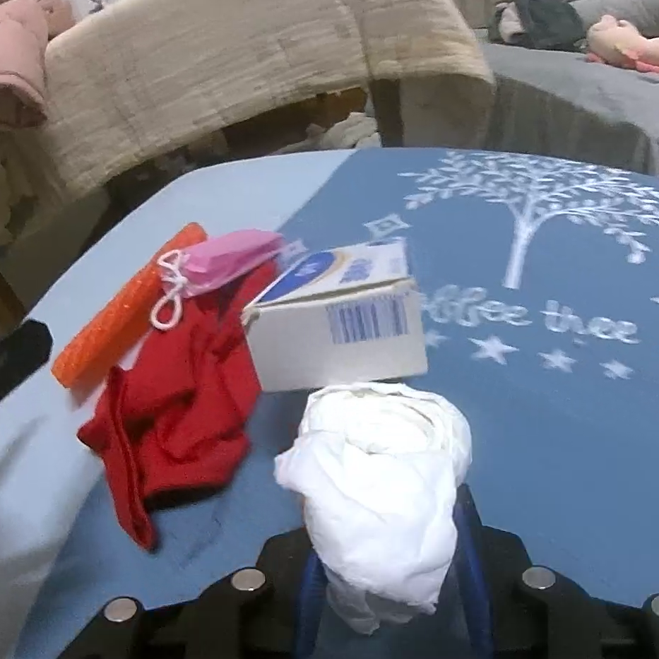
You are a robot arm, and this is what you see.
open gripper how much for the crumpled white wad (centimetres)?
3.8
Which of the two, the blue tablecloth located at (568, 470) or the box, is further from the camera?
blue tablecloth
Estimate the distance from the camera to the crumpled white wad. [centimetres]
10.4
